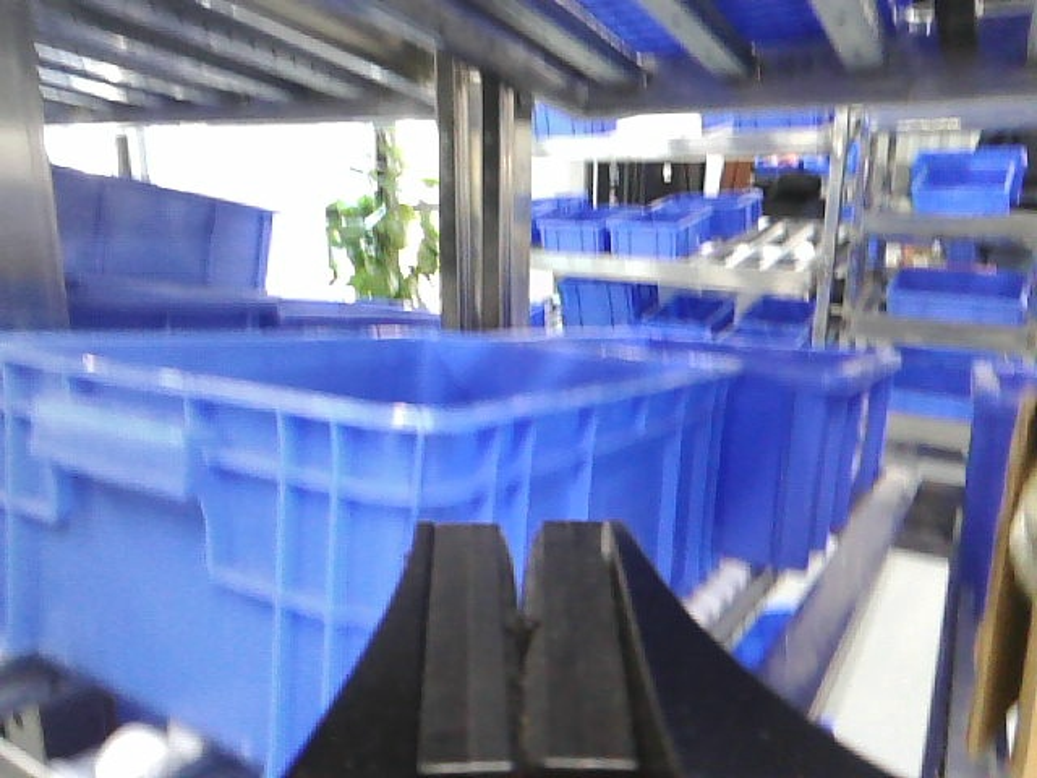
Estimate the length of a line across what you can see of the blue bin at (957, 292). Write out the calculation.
True size: about 14.6 cm
Opposite edges: (957, 320), (958, 271)
Size in pixels = sqrt((958 - 957)^2 + (320 - 271)^2) = 49 px
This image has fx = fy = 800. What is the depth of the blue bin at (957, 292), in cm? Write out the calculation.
Depth = focal length * true size / size in pixels = 800 * 14.6 / 49 = 238.4 cm
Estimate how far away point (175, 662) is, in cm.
35.6
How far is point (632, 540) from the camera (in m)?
0.11
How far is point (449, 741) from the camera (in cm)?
7.4
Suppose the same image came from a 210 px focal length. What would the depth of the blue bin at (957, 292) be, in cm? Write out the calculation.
Depth = focal length * true size / size in pixels = 210 * 14.6 / 49 = 62.6 cm
